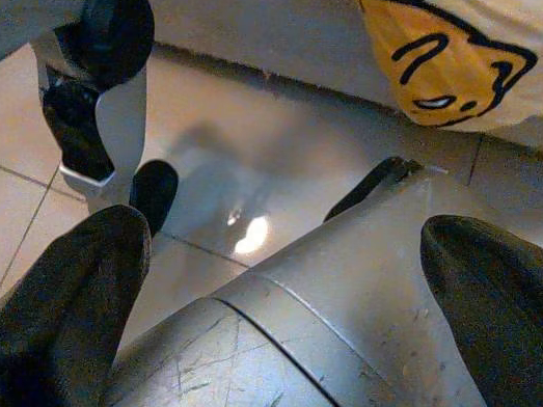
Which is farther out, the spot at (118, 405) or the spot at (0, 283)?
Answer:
The spot at (0, 283).
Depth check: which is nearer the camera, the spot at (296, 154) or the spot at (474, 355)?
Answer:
The spot at (474, 355).
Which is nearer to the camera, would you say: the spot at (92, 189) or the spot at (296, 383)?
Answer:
The spot at (296, 383).
